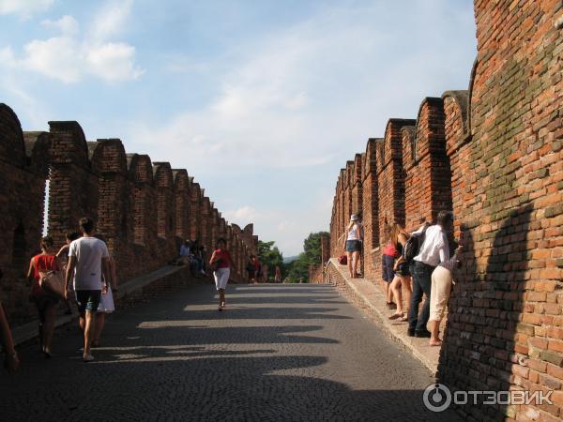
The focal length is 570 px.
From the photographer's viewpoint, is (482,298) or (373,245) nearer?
(482,298)

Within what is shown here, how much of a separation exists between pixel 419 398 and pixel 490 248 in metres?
1.55

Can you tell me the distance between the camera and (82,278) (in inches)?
290

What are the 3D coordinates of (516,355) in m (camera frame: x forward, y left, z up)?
(4.40, -1.81, -1.12)

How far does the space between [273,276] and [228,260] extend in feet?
216

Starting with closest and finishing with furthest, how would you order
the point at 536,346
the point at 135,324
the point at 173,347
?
the point at 536,346, the point at 173,347, the point at 135,324

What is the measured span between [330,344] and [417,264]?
160 centimetres

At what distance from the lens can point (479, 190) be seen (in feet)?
19.6

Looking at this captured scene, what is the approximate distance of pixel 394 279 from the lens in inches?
368

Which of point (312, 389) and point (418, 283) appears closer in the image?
point (312, 389)

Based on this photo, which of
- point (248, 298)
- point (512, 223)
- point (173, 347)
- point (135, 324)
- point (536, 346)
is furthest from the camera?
point (248, 298)

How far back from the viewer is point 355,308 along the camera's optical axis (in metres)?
11.7

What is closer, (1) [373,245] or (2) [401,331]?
(2) [401,331]

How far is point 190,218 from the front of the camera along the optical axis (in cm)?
2452

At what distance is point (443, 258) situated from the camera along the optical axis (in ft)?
23.5

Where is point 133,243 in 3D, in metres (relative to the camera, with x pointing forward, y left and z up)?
(15.35, 3.98, -0.87)

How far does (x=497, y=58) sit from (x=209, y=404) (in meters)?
4.26

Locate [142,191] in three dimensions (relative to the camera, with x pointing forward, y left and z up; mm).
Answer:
(16750, 4090, 565)

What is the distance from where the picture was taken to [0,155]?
30.3 feet

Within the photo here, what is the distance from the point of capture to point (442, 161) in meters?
8.93

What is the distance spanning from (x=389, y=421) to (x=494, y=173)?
2.58 metres

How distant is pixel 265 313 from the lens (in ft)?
35.1

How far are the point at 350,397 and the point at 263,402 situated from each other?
0.82 meters
